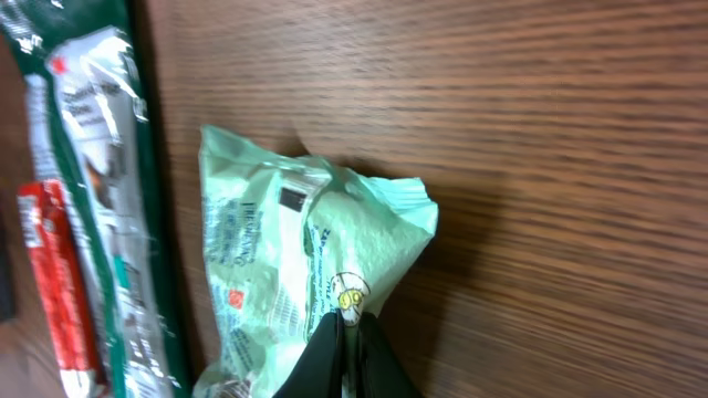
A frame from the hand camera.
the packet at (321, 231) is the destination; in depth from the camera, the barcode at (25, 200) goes closer
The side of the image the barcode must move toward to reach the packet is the right.
